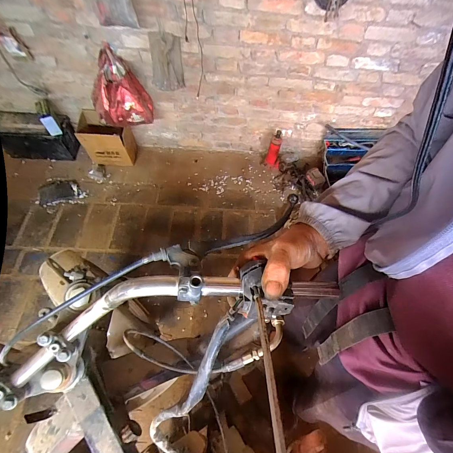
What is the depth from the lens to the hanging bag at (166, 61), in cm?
125.5
